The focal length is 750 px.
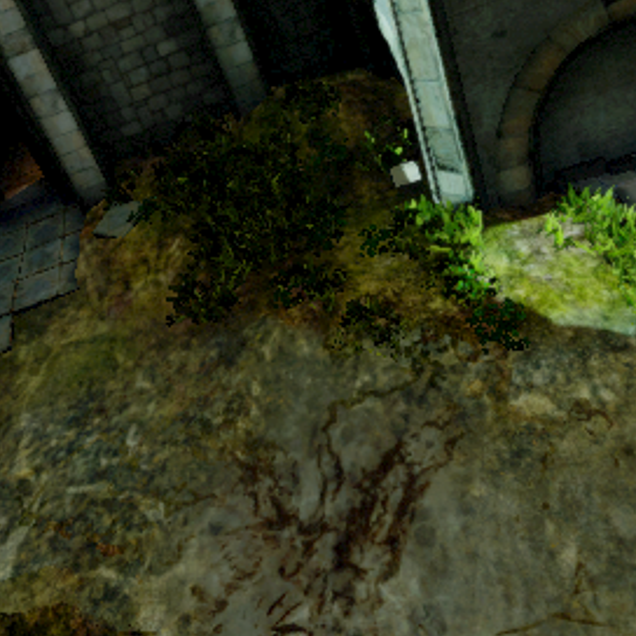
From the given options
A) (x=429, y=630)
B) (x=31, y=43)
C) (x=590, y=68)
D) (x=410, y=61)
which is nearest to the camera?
(x=429, y=630)

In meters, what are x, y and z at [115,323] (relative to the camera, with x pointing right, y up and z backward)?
(-3.00, -0.05, -10.95)

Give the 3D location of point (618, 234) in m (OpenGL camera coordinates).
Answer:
(3.44, 1.06, -9.34)

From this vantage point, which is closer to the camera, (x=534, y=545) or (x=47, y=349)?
(x=534, y=545)

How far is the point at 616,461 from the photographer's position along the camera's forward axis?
7732 mm

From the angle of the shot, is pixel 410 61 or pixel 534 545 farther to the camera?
pixel 410 61

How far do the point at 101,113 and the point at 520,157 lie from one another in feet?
24.2

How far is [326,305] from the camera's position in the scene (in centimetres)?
930

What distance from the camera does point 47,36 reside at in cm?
1170

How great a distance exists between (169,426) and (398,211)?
395 centimetres

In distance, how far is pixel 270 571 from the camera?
7.94 meters

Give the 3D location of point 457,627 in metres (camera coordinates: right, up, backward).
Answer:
(1.09, -2.49, -7.24)

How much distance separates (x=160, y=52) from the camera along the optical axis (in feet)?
40.4

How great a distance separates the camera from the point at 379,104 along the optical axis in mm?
11760

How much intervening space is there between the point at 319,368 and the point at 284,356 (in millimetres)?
470

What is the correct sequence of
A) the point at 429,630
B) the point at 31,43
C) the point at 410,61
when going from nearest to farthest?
the point at 429,630
the point at 410,61
the point at 31,43

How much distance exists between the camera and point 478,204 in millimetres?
9611

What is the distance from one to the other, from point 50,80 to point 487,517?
8.98 meters

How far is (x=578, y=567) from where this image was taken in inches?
288

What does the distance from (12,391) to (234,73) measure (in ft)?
20.1

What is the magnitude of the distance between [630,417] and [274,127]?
6582 mm

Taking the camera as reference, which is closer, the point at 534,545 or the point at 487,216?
the point at 534,545

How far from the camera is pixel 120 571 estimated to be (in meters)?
8.33
